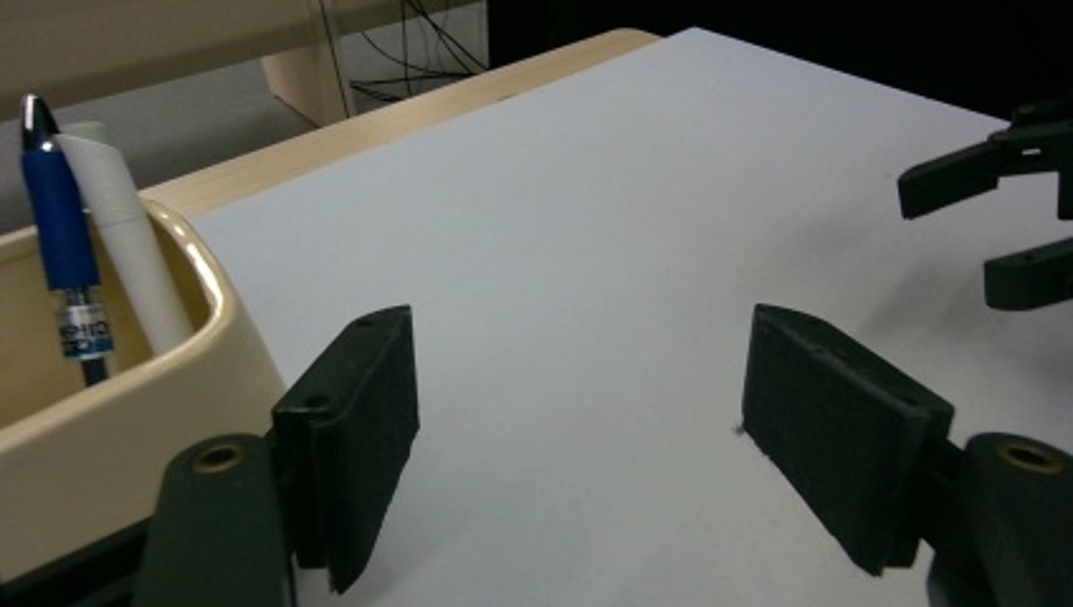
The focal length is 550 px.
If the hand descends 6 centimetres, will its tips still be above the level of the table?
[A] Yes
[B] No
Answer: [A]
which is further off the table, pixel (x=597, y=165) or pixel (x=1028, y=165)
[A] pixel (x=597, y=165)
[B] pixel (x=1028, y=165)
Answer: [B]
